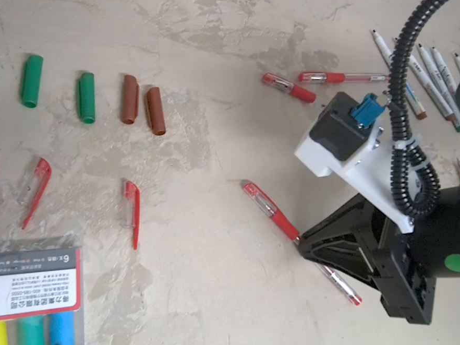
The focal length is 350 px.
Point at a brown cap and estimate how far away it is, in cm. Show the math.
Position in the image: (130, 87)
Opposite edges: (129, 124), (131, 75)
Size in the image = sqrt((131 - 129)^2 + (124 - 75)^2) = 49 px
Physical size: about 4.5 cm
Distance from the camera = focal length * physical size / size in the image = 350 * 4.5 / 49 = 32.1 cm
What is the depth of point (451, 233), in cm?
22.5
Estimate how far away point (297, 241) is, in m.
0.324
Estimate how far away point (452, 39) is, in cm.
56.3
